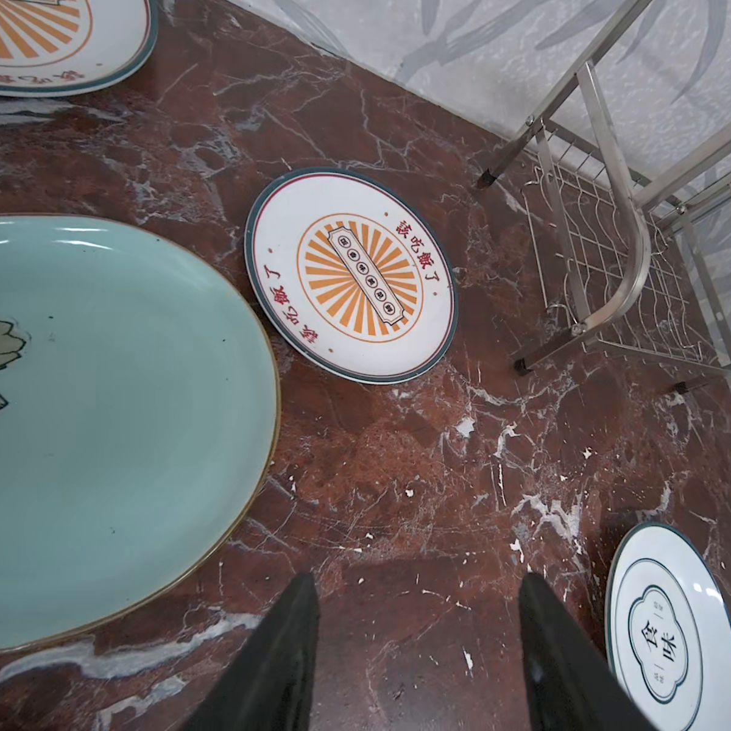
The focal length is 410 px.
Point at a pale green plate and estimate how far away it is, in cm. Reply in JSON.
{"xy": [95, 412], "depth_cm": 21.6}
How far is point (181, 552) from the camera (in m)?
0.206
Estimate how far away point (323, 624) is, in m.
0.246
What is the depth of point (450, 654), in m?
0.281
